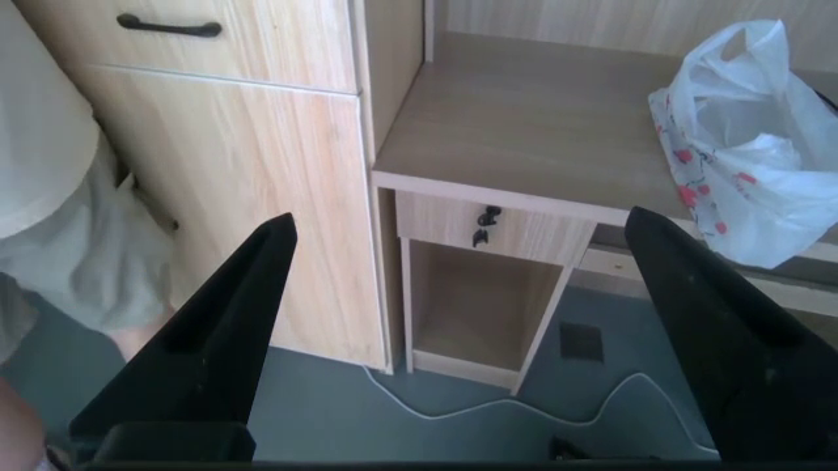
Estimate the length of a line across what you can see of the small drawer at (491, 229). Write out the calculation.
True span ≈ 28.3 cm
Endpoints: (397, 215), (586, 244)
Span in pixels = √((586 − 397)² + (244 − 215)²) = 191 px
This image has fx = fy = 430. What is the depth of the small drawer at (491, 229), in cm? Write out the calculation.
Depth = focal length × true span ÷ span in pixels = 430 × 28.3 ÷ 191 = 63.7 cm
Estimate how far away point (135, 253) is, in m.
0.640
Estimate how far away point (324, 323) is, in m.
0.929
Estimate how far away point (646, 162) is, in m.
0.608
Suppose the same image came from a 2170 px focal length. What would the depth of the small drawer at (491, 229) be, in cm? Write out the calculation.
Depth = focal length × true span ÷ span in pixels = 2170 × 28.3 ÷ 191 = 321.5 cm
